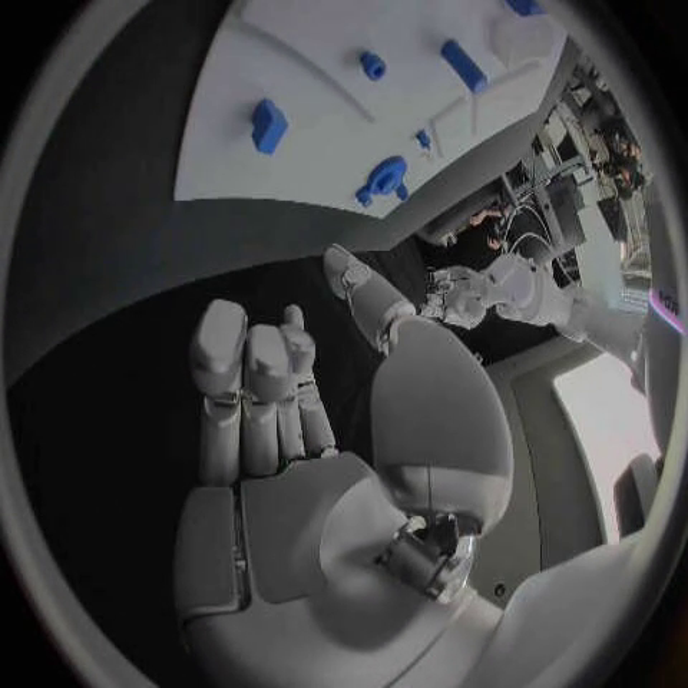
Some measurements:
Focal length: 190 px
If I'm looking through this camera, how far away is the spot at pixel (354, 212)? ~12.6 inches
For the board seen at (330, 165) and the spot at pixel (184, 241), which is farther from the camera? the board seen at (330, 165)
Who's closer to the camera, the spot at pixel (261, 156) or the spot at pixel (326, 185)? the spot at pixel (261, 156)
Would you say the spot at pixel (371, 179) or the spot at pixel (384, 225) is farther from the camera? the spot at pixel (384, 225)
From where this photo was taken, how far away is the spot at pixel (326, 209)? ~10.4 inches
